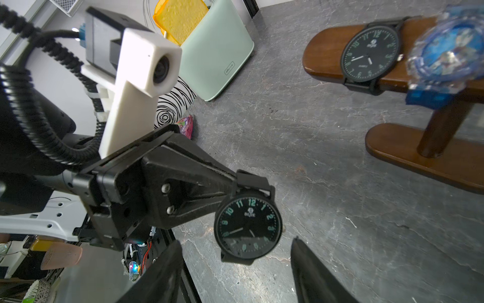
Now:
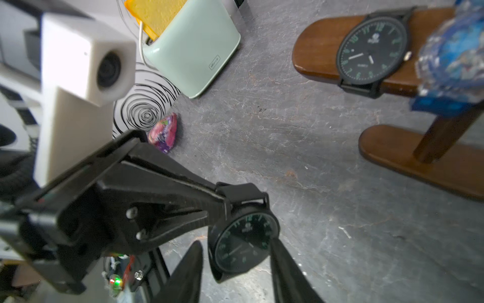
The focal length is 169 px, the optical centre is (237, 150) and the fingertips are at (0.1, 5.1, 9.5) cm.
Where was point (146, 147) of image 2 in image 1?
[180, 136]
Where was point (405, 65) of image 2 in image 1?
[398, 64]
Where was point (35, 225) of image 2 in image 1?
[100, 182]
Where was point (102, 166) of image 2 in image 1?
[147, 147]
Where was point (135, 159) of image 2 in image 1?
[172, 144]
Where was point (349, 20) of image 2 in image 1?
[352, 28]
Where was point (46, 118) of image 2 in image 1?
[114, 104]
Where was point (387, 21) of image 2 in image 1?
[383, 29]
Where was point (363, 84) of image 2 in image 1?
[363, 81]
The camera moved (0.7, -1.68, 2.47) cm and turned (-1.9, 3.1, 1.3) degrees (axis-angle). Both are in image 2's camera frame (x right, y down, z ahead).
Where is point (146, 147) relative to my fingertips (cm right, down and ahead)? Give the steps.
Match in image 1: (180, 136)
Lens distortion: small
Without the rotation = (180, 136) rotated by (1.9, -3.1, -1.3) degrees = (169, 131)
Shift in x = 169 − 146 = 23 px
Pixels from centre = 169 − 237 = -68 px
Depth = (focal length × move right − pixels from centre × move ahead) / shift = (169 × 0.7 − (-68) × 2.47) / 23 = (118.3 − (-167.96)) / 23 = 286.26 / 23 = 12.4 cm
Right of the camera = (x − centre x) × depth / focal length = (146 − 237) × 12.4 / 169 = -6.7 cm
Down from the camera = (y − centre y) × depth / focal length = (147 − 150) × 12.4 / 169 = -0.2 cm
From the fingertips = (right, down, depth) − fingertips = (-6.7, -0.2, 12.4) − (0.1, 5.1, 9.5) = (-6.8, -5.3, 2.9) cm
Between the fingers? no
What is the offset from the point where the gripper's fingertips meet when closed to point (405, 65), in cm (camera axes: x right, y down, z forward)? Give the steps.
Match in image 1: (398, 64)
Lens distortion: small
Without the rotation = (398, 64) rotated by (1.9, -3.1, -1.3) degrees = (382, 58)
Shift in x = 382 − 405 = -23 px
Pixels from centre = 382 − 237 = 145 px
Depth = (focal length × move right − pixels from centre × move ahead) / shift = (169 × 0.7 − 145 × 2.47) / (-23) = (118.3 − 358.15) / (-23) = -239.85 / (-23) = 10.4 cm
Right of the camera ≈ 10.4 cm
Down from the camera ≈ -4.9 cm
From the fingertips = (right, down, depth) − fingertips = (10.4, -4.9, 10.4) − (0.1, 5.1, 9.5) = (10.3, -10.0, 0.9) cm
Between the fingers? no
